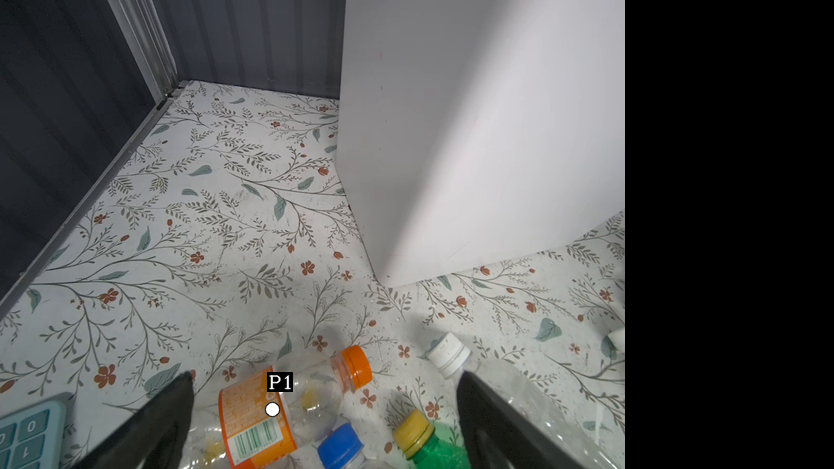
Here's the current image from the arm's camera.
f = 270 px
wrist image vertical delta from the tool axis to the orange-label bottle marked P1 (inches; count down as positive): 4
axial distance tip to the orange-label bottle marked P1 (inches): 2
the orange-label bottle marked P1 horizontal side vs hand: left
